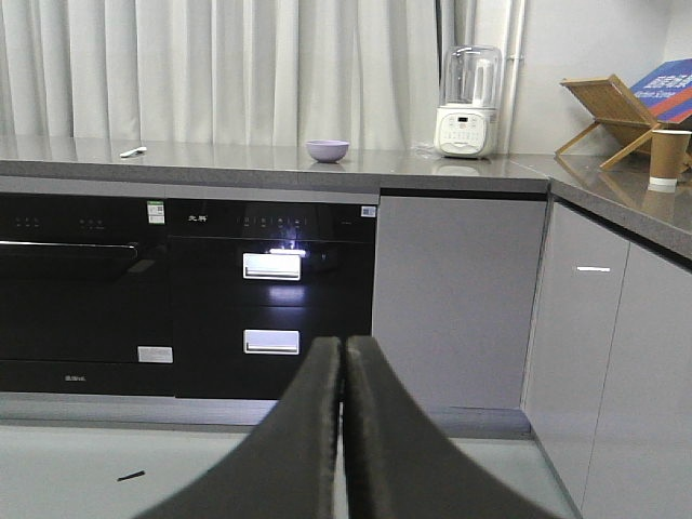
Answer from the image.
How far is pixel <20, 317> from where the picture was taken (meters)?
1.580 meters

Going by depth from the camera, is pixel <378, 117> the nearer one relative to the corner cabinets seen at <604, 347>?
Nope

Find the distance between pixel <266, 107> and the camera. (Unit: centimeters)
203.1 centimeters

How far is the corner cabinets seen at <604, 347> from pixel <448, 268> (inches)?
17.5 inches

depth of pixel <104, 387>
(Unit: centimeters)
165.4 centimeters

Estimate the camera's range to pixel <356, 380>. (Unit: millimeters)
100 millimeters

